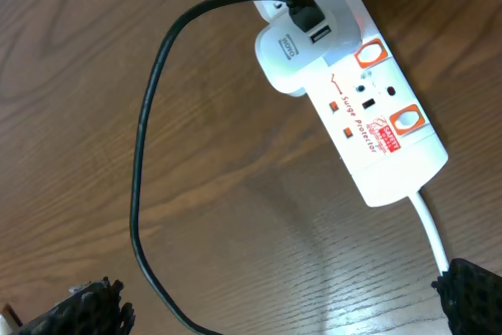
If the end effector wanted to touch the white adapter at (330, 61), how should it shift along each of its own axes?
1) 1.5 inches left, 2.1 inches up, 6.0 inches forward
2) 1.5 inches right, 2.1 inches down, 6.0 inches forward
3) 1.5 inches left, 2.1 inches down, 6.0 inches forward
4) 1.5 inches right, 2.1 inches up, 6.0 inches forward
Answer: 4
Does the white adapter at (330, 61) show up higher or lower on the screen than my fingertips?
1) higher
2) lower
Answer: 1
